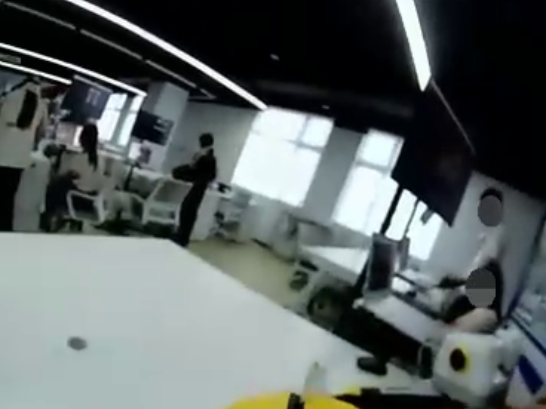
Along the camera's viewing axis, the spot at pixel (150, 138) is 361 cm out.
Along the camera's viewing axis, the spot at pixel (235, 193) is 486 cm out.
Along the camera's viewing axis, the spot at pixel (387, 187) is 459 cm out.
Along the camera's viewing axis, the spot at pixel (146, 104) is 579 cm out.
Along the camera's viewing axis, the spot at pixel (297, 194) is 522 cm out.
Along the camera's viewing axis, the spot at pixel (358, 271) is 219 cm out.
